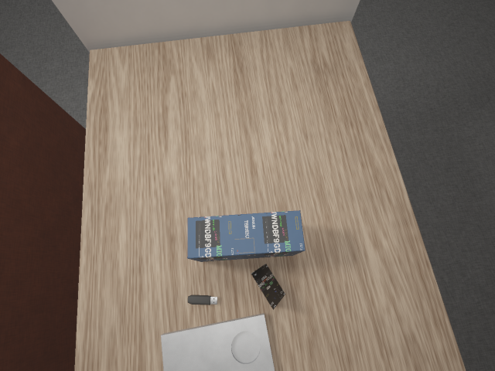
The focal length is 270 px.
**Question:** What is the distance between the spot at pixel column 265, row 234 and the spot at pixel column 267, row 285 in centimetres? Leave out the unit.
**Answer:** 10.4

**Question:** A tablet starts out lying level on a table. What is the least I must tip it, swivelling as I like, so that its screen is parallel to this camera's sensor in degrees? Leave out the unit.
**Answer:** 18

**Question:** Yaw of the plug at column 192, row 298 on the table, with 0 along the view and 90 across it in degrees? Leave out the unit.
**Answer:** 87

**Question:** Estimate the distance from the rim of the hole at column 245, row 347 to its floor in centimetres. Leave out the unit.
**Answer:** 0.6

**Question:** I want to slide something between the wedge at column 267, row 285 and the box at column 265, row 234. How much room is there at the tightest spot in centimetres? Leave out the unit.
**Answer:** 1.0

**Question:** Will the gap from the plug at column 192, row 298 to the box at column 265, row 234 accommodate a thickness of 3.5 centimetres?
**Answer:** yes

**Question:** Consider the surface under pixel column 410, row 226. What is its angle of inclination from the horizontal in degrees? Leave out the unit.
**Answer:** 0

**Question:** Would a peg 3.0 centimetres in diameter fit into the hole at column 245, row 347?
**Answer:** yes

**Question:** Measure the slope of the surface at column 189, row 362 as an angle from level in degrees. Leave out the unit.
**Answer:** 0

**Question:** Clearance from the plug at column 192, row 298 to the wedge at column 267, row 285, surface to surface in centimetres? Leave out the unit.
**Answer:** 7.0

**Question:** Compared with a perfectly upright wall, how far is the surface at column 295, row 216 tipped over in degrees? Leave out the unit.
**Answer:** 90

